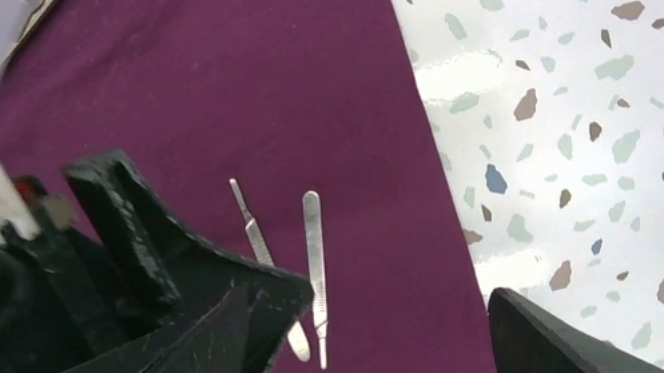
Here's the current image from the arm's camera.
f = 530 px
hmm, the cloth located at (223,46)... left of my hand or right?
left
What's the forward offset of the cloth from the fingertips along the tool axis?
0.237 metres
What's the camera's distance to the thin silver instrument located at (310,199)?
0.358 metres
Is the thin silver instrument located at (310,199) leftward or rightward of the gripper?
left
